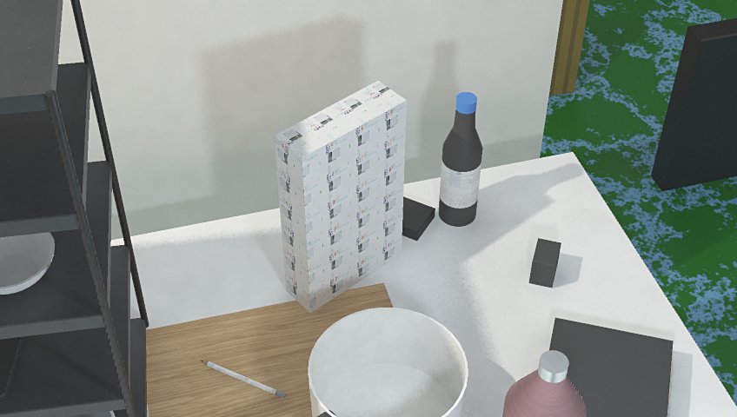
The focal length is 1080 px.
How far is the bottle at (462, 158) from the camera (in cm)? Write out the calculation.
Actual span ≈ 5.8 cm
Edges: (441, 157), (480, 160)
Apparent span = √((480 − 441)² + (160 − 157)²) = 39 px
Depth = focal length × actual span ÷ apparent span = 1080 × 5.8 ÷ 39 = 160.6 cm
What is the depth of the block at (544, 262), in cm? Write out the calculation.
Actual span ≈ 6.7 cm
Edges: (540, 285), (549, 241)
Apparent span = √((549 − 540)² + (285 − 241)²) = 45 px
Depth = focal length × actual span ÷ apparent span = 1080 × 6.7 ÷ 45 = 160.8 cm
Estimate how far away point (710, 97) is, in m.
2.626
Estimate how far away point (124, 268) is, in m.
1.398
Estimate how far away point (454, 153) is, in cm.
159.5
